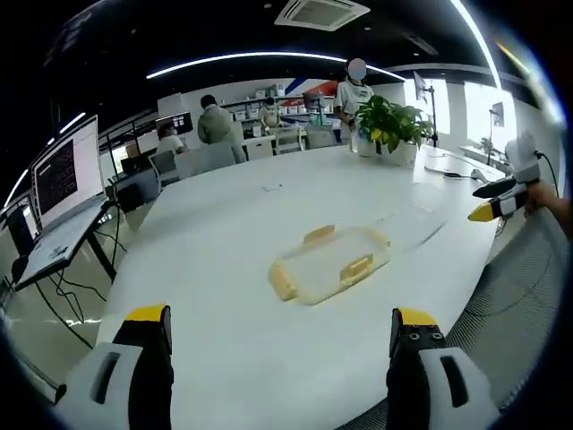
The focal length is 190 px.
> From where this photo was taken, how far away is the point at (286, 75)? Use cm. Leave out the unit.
435.0
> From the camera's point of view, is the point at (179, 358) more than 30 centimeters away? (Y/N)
N
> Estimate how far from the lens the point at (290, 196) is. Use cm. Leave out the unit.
55.1
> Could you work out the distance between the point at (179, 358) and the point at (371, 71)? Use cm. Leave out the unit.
686.5
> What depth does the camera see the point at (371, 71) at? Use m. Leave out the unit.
4.083
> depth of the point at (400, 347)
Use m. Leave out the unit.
0.062
